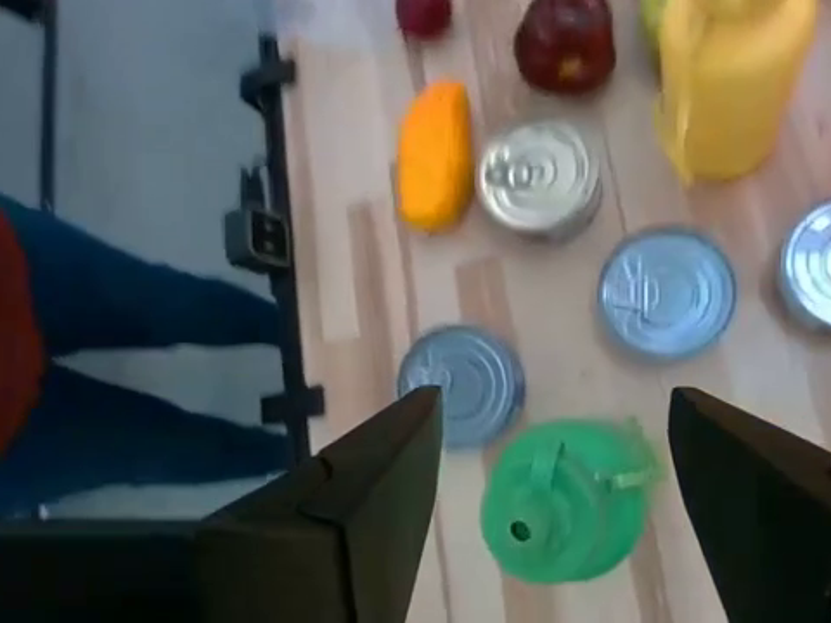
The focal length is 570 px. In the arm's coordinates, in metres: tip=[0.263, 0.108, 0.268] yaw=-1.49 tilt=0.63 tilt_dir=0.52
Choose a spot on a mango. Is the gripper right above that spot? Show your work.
Mango: pixel (435, 158)
Spot straight below the gripper: (644, 425)
Error right in the picture ≈ -0.137 m
Error up in the picture ≈ 0.190 m
Picture right, in the arm's axes = (cos(yaw), sin(yaw)) = (cos(-1.49), sin(-1.49)) = (0.081, -0.997)
Picture up, in the arm's axes = (-sin(yaw), cos(yaw)) = (0.997, 0.081)
Move = error right × picture right + error up × picture up = -0.137 × (0.081, -0.997) + 0.190 × (0.997, 0.081) = (0.178, 0.152) m
New position = tip + move = (0.263, 0.108) + (0.178, 0.152) = (0.441, 0.260) m
Length of the move = √(0.178² + 0.152²) = 0.234 m
Lined up (within 0.02 m)? 0.234 ≥ 0.02, so no
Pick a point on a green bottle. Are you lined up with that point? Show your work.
Green bottle: pixel (558, 495)
Spot straight below the gripper: (644, 425)
Error right in the picture ≈ -0.021 m
Error up in the picture ≈ -0.027 m
Picture right, in the arm's axes = (cos(yaw), sin(yaw)) = (cos(-1.49), sin(-1.49)) = (0.081, -0.997)
Picture up, in the arm's axes = (-sin(yaw), cos(yaw)) = (0.997, 0.081)
Move = error right × picture right + error up × picture up = -0.021 × (0.081, -0.997) + (-0.027) × (0.997, 0.081) = (-0.029, 0.019) m
New position = tip + move = (0.263, 0.108) + (-0.029, 0.019) = (0.234, 0.127) m
Length of the move = √((-0.029)² + 0.019²) = 0.035 m
Lined up (within 0.02 m)? 0.035 ≥ 0.02, so no
